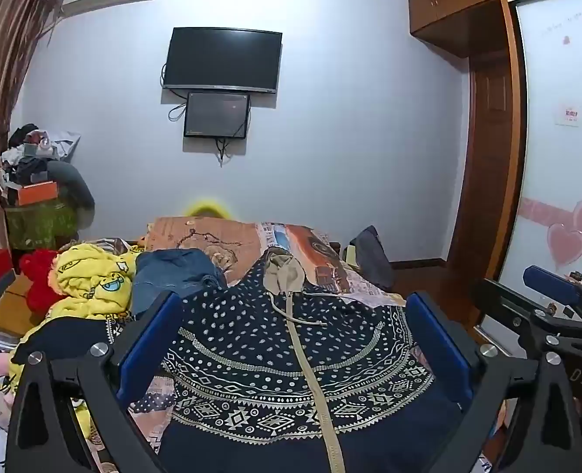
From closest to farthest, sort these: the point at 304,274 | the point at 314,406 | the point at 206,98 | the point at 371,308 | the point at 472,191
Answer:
1. the point at 314,406
2. the point at 371,308
3. the point at 304,274
4. the point at 206,98
5. the point at 472,191

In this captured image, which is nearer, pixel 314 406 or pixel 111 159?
pixel 314 406

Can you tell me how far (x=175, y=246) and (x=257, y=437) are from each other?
2.258ft

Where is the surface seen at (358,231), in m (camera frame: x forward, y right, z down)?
(2.001, 0.515, -0.037)

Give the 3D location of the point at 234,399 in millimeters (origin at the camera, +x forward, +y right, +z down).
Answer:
(323, -79, 233)

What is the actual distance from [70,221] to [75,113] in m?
0.761

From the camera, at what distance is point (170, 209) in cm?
165.1

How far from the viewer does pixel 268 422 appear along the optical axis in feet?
0.915

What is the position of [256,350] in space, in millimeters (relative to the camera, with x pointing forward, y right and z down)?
(446, -61, 205)

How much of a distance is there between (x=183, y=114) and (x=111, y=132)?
533mm

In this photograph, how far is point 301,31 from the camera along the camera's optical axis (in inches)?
56.13

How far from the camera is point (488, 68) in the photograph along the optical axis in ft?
4.714

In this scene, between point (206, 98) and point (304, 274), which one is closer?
point (304, 274)

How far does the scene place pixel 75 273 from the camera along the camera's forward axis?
1.779 feet

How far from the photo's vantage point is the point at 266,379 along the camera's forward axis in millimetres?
365

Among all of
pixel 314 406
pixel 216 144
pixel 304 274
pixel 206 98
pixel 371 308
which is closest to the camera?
pixel 314 406

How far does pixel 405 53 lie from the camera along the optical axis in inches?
63.38

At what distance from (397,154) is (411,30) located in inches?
43.27

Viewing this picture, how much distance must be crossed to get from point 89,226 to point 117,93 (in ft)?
3.131

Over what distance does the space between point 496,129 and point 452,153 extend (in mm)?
506

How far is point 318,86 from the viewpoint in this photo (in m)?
1.587

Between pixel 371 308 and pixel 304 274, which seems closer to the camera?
pixel 371 308

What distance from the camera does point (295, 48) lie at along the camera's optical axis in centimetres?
146.5
